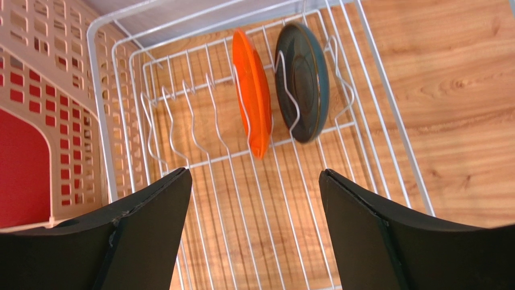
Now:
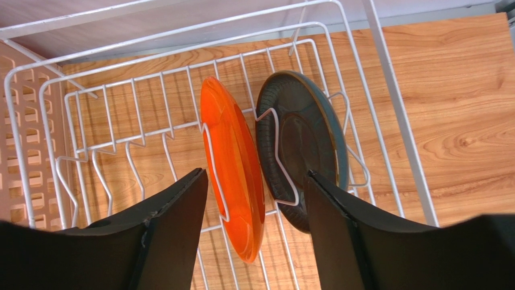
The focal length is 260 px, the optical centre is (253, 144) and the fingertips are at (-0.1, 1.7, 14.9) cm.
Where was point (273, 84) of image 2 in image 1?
[283, 38]
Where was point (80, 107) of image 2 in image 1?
[152, 74]
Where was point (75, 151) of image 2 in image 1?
[149, 102]
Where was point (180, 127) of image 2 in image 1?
[220, 82]
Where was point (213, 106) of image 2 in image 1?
[241, 57]
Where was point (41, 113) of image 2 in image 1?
[130, 74]
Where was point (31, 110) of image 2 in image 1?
[123, 73]
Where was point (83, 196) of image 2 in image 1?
[154, 137]
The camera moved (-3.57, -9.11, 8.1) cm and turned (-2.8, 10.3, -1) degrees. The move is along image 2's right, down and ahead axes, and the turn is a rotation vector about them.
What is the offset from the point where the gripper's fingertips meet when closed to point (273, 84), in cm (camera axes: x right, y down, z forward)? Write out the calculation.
In image 1: (283, 38)
Lens distortion: small
Without the rotation = (283, 38) rotated by (2.8, -10.3, 1) degrees = (238, 24)
Shift in y = 24 - 84 = -60 px
Pixels from centre = 24 - 144 = -120 px
Depth = (focal length × move down - pixels from centre × move ahead) / shift = (260 × (-9.11) - (-120) × 8.1) / (-60) = (-2368.6 - (-972)) / (-60) = -1396.6 / (-60) = 23.3 cm
Right of the camera = (x - centre x) × depth / focal length = (273 - 253) × 23.3 / 260 = 1.8 cm
Down from the camera = (y - centre y) × depth / focal length = (84 - 144) × 23.3 / 260 = -5.4 cm
From the fingertips = (right, down, depth) - fingertips = (1.8, -5.4, 23.3) - (-0.1, 1.7, 14.9) = (1.9, -7.1, 8.4) cm
Between the fingers? no
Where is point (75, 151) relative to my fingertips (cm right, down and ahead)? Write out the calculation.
In image 1: (149, 102)
Lens distortion: small
Without the rotation = (149, 102) rotated by (2.8, -10.3, 1) degrees = (89, 82)
Shift in y = 82 - 151 = -69 px
Pixels from centre = 82 - 144 = -62 px
Depth = (focal length × move down - pixels from centre × move ahead) / shift = (260 × (-9.11) - (-62) × 8.1) / (-69) = (-2368.6 - (-502.2)) / (-69) = -1866.4 / (-69) = 27.0 cm
Right of the camera ≈ -18.7 cm
Down from the camera ≈ 0.8 cm
From the fingertips = (right, down, depth) - fingertips = (-18.7, 0.8, 27.0) - (-0.1, 1.7, 14.9) = (-18.6, -0.9, 12.1) cm
Between the fingers? no
